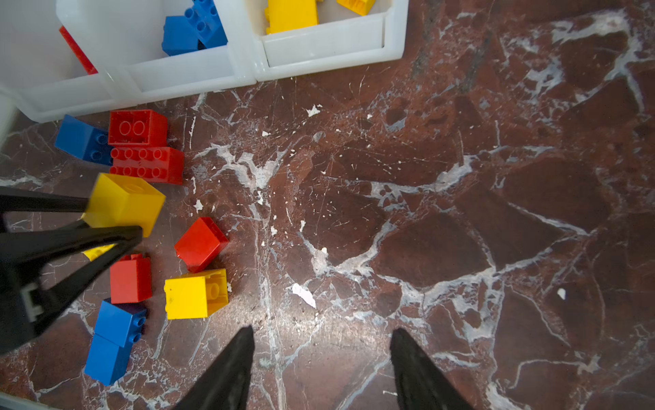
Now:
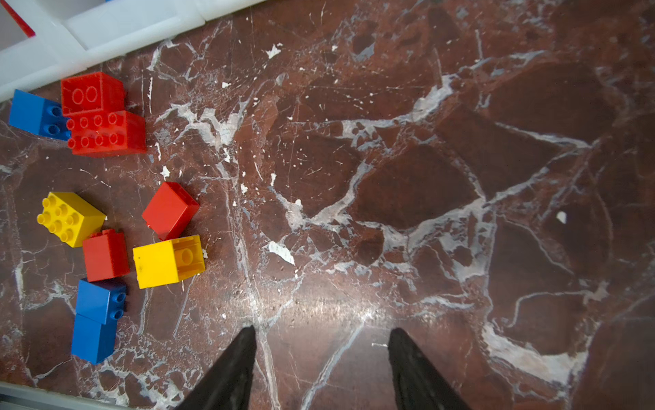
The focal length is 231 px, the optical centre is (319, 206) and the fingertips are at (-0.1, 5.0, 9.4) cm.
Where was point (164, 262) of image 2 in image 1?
[195, 296]
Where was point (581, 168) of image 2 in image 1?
[580, 252]
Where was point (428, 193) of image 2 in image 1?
[445, 257]
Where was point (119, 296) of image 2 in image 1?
[140, 320]
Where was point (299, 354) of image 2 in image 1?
[312, 395]
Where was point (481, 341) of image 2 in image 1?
[485, 399]
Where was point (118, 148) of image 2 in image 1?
[158, 180]
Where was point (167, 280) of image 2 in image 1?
[196, 314]
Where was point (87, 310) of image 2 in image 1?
[106, 330]
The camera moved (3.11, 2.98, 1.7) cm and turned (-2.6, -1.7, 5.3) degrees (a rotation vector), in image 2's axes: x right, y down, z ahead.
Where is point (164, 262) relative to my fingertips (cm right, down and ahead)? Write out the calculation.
Match in image 1: (195, 296)
Lens distortion: small
Corrected for the turn = (195, 296) rotated by (2.6, 1.7, -5.3) degrees = (214, 293)
Parallax in x = 214 − 164 = 50 px
Pixels from centre = 214 − 319 = -105 px
Depth = (focal length × move right − pixels from centre × move ahead) / parallax = (231 × 3.11 − (-105) × 1.7) / 50 = (718.41 − (-178.5)) / 50 = 896.91 / 50 = 17.9 cm
Right of the camera ≈ -12.0 cm
Down from the camera ≈ 4.1 cm
Offset = (right, down, depth) − fingertips = (-12.0, 4.1, 17.9) − (-0.1, 5.0, 9.4) = (-11.9, -0.9, 8.5) cm
Would closing now pinch that exact spot? no
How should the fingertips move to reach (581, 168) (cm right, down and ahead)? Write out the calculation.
Match in image 1: (580, 252)
Lens distortion: small, but non-square pixels can throw off triangulation
Depth ≈ 15.3 cm
Right of the camera = (x − centre x) × depth / focal length = (581 − 319) × 15.3 / 231 = 17.4 cm
Down from the camera = (y − centre y) × depth / focal length = (168 − 206) × 15.3 / 231 = -2.5 cm
Offset = (right, down, depth) − fingertips = (17.4, -2.5, 15.3) − (-0.1, 5.0, 9.4) = (17.5, -7.5, 5.9) cm
Would closing now pinch that exact spot? no
